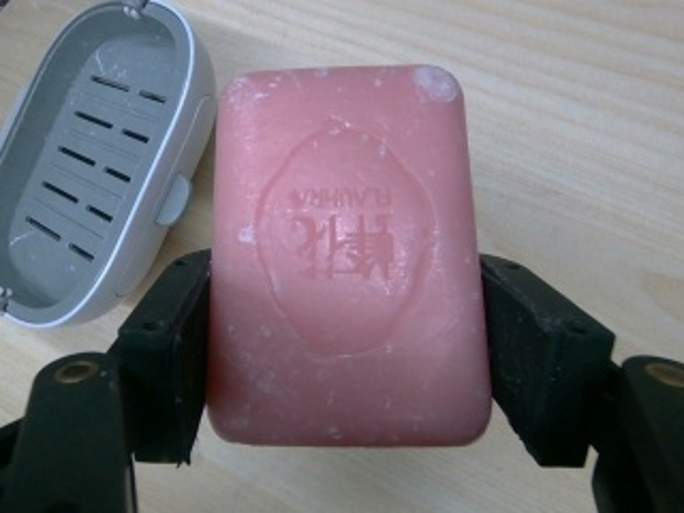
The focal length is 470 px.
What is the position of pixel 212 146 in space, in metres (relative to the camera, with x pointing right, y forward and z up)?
(-0.059, 0.207, 0.050)

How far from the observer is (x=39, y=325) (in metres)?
0.155

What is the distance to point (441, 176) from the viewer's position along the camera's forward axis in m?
0.087

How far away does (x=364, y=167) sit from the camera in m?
0.086

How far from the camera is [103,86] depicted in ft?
0.593

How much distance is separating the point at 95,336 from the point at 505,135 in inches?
7.95

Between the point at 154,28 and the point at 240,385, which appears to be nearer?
the point at 240,385

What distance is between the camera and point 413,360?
0.265 ft

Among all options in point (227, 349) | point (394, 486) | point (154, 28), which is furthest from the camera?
point (394, 486)

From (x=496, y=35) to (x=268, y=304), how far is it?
177mm

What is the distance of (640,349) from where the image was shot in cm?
18.9

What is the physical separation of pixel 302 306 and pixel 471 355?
0.101 ft

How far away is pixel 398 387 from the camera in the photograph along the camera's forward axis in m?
0.080

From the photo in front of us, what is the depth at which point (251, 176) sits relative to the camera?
0.085 m

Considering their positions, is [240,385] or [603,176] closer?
[240,385]

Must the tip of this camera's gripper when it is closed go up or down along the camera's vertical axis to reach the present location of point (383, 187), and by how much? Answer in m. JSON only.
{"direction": "up", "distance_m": 0.019}

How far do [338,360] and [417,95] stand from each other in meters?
0.051

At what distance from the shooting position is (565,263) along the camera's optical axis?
193 millimetres

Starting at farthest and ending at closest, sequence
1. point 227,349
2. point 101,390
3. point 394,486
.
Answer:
point 394,486, point 227,349, point 101,390

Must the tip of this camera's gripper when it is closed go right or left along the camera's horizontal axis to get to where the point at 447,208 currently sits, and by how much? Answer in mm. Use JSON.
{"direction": "right", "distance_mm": 20}

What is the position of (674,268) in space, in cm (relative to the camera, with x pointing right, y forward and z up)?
(12.7, 19.0, -0.5)

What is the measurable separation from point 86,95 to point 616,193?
0.716ft

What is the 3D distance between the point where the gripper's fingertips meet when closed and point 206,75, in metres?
0.101

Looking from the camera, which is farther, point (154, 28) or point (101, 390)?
point (154, 28)

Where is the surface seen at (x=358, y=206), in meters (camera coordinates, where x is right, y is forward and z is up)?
(0.003, 0.084, 0.009)

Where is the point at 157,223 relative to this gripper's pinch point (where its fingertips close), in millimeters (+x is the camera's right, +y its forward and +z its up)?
(-66, 51, 18)

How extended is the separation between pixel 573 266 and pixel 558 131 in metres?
0.055
